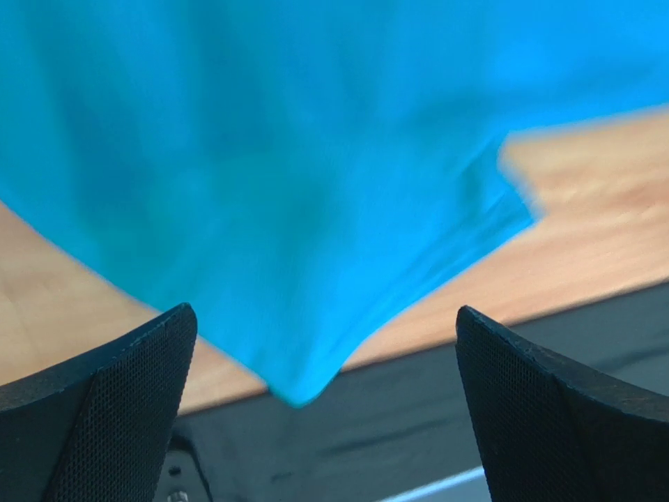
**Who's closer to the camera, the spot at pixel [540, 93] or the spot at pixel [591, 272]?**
The spot at pixel [540, 93] sits closer.

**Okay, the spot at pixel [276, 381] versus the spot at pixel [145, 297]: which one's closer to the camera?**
The nearer one is the spot at pixel [145, 297].

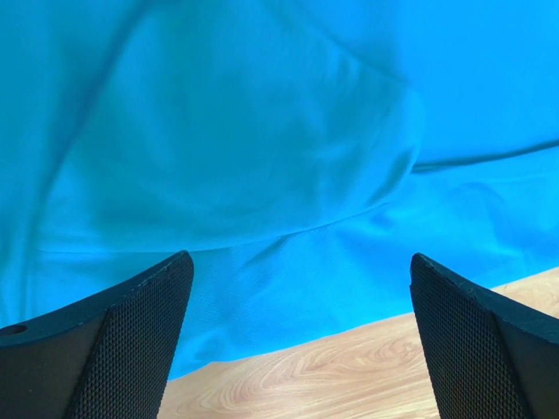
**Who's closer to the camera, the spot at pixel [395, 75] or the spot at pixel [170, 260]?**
The spot at pixel [170, 260] sits closer.

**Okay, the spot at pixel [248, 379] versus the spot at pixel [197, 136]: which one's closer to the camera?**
The nearer one is the spot at pixel [197, 136].

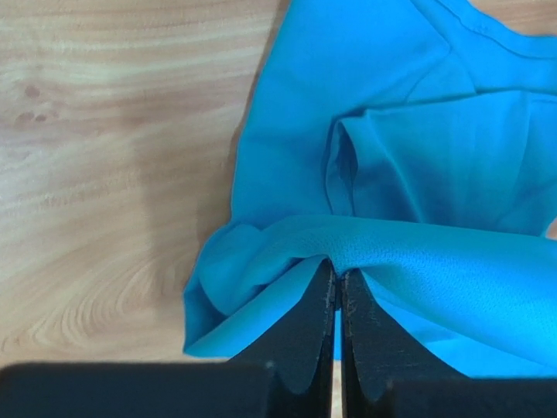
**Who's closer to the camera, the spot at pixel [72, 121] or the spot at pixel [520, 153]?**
The spot at pixel [72, 121] sits closer.

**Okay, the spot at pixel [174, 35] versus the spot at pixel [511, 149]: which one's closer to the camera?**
The nearer one is the spot at pixel [174, 35].

